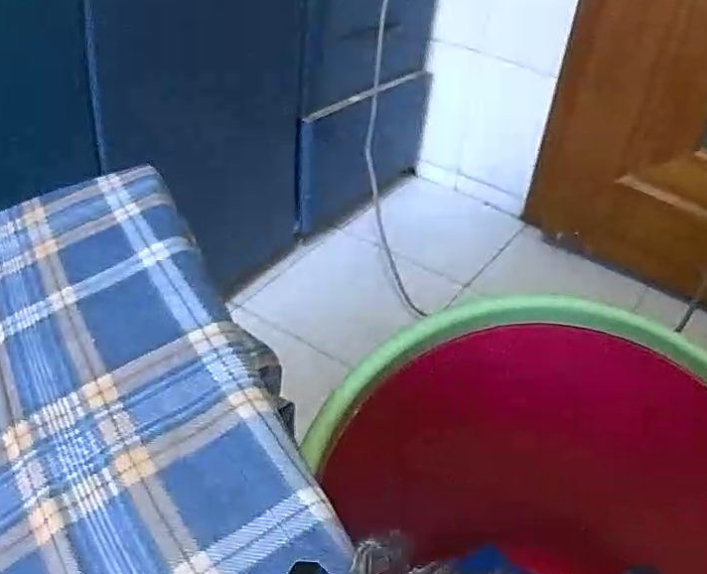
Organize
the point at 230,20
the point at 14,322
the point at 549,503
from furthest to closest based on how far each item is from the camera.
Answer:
the point at 230,20, the point at 549,503, the point at 14,322

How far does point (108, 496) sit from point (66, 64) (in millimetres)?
593

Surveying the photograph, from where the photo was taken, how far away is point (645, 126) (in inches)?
39.19

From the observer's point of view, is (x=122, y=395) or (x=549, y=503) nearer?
(x=122, y=395)

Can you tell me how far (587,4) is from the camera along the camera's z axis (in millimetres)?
952

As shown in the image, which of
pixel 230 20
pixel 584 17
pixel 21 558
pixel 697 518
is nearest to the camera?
pixel 21 558

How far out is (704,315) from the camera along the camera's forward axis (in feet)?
3.619

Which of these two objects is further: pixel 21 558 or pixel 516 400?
pixel 516 400

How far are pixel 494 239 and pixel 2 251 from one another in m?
1.082

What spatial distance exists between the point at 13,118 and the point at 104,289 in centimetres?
46.0

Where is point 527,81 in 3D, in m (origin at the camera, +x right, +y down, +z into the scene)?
(0.328, -0.426, 1.161)

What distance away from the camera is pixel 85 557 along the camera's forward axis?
0.549 ft

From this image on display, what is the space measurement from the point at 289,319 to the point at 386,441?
31.36 inches

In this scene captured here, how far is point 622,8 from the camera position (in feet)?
2.980

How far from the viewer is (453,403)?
29.6 centimetres

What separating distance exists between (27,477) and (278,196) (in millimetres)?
912

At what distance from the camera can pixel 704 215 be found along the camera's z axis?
3.309 feet

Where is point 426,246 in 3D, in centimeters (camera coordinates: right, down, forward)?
(14.5, -8.2, 123.4)

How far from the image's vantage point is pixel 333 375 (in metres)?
0.969

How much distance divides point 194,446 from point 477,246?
42.91 inches

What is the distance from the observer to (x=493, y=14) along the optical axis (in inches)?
44.31

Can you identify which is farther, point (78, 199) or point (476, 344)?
point (78, 199)

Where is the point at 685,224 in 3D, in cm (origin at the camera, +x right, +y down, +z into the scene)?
(61.4, -14.1, 103.8)
